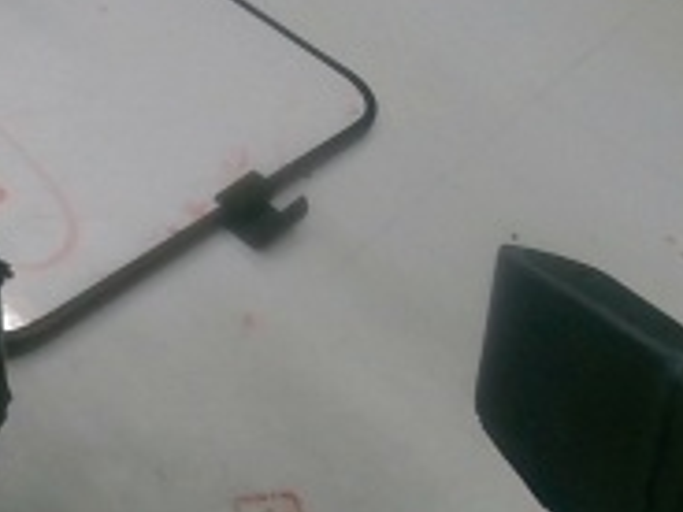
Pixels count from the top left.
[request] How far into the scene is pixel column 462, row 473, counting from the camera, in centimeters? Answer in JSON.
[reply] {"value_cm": 18.1}
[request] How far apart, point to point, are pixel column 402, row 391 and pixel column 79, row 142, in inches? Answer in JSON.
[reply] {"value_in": 4.0}
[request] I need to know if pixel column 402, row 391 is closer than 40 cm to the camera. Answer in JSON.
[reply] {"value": true}
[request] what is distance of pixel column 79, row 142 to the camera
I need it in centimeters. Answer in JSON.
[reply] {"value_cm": 20.4}
